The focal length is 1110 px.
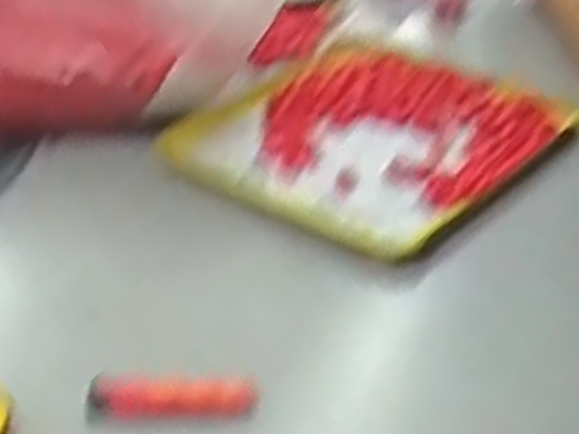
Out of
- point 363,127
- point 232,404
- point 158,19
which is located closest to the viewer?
point 232,404

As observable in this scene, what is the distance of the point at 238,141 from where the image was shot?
729 mm

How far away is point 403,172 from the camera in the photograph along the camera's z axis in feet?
2.334

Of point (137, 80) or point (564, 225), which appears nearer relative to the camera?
point (137, 80)

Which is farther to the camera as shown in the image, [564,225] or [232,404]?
[564,225]

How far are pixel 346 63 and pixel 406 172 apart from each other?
0.464ft

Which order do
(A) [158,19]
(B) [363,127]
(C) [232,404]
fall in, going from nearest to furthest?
1. (C) [232,404]
2. (A) [158,19]
3. (B) [363,127]

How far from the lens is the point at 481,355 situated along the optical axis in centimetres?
96.7

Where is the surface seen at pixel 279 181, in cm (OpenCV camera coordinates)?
(-0.6, -2.2, 69.7)

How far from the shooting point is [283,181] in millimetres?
697

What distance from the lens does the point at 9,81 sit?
0.703m

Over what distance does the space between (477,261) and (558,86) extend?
6.09 inches

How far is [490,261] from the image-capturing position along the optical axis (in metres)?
0.903

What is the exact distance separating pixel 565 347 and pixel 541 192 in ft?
0.486

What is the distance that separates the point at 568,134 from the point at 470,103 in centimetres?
7.5

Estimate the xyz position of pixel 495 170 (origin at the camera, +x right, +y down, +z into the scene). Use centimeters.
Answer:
(13.0, -3.0, 70.7)

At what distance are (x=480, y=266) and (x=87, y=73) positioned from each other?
0.378m

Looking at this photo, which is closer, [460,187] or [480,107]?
[460,187]

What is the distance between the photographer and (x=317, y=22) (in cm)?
90.2

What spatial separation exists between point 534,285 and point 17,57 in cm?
43.4

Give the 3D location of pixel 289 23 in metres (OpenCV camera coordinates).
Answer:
(0.000, -0.154, 0.888)

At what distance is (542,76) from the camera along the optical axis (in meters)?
0.873

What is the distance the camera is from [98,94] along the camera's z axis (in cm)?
70.5
